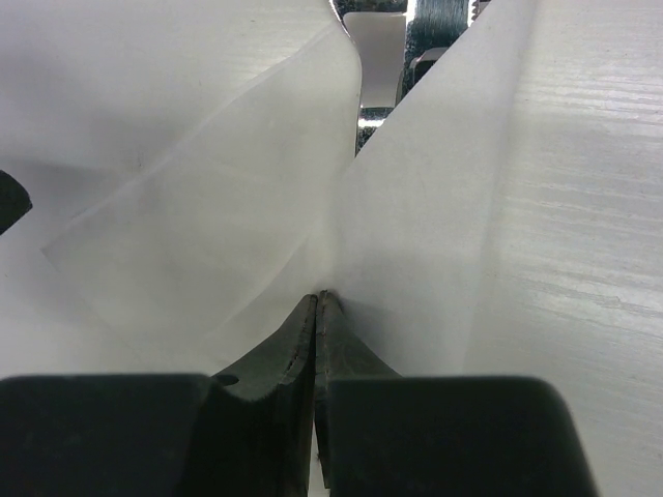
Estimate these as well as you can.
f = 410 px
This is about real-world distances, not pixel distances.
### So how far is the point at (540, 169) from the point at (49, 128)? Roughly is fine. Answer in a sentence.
The distance separating the point at (540, 169) and the point at (49, 128) is roughly 18 centimeters.

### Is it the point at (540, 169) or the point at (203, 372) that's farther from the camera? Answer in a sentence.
Of the point at (540, 169) and the point at (203, 372), the one with the larger depth is the point at (203, 372).

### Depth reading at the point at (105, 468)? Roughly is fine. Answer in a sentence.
Measured from the camera, the point at (105, 468) is 3 centimeters away.

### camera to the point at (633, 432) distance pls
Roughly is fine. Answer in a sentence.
The distance between the lens and the point at (633, 432) is 13 centimeters.

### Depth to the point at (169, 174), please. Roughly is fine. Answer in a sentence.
The point at (169, 174) sits 15 centimeters from the camera.

